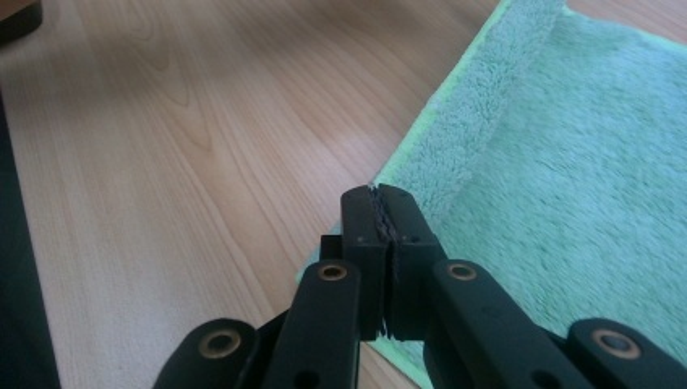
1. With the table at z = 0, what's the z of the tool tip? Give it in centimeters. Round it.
About 6 centimeters
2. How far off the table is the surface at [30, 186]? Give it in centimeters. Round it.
About 0 centimeters
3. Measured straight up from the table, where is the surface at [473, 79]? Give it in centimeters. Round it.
About 2 centimeters
